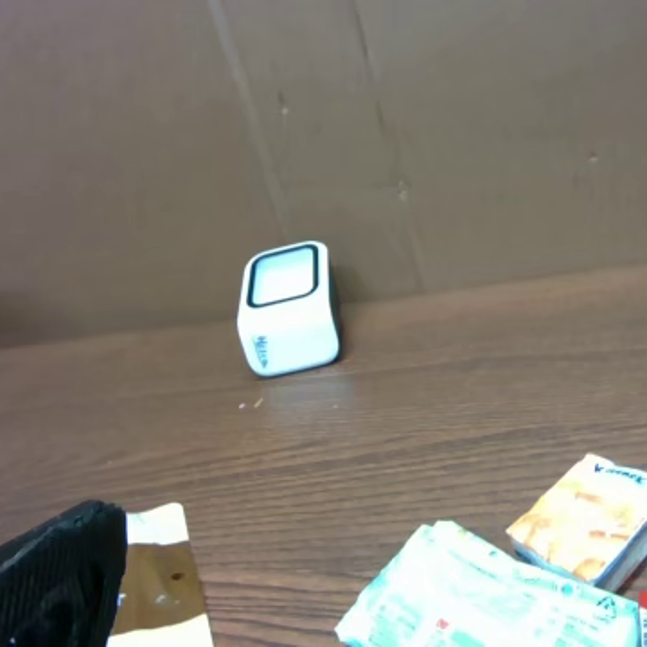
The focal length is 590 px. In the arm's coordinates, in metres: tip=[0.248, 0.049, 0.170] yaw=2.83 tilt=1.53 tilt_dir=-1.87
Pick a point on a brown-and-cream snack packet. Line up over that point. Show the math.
Brown-and-cream snack packet: at (162, 611)
Where the gripper would land: below the image
Gap right in the image ≈ -0.183 m
Gap up in the image ≈ 0.144 m
Image right, in the arm's axes = (cos(yaw), sin(yaw)) = (cos(2.83), sin(2.83)) = (-0.952, 0.307)
Image up, in the arm's axes = (-sin(yaw), cos(yaw)) = (-0.307, -0.952)
Move = gap right × image right + gap up × image up = -0.183 × (-0.952, 0.307) + 0.144 × (-0.307, -0.952) = (0.130, -0.193) m
Goal = tip + move = (0.248, 0.049) + (0.130, -0.193) = (0.378, -0.144) m
Distance to move = √(0.130² + (-0.193)²) = 0.233 m
Lined up to begin with (within 0.02 m)? 0.233 ≥ 0.02, so no
